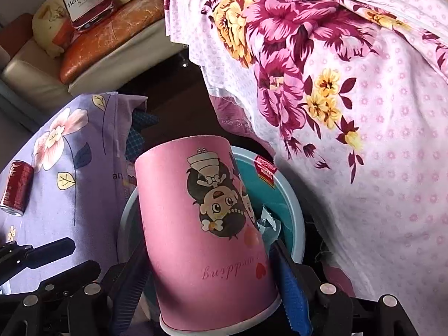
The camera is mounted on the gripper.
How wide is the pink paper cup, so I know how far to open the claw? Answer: approximately 52 millimeters
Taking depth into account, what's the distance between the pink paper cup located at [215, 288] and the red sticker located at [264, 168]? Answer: approximately 193 millimeters
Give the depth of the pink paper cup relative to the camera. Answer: approximately 84 millimeters
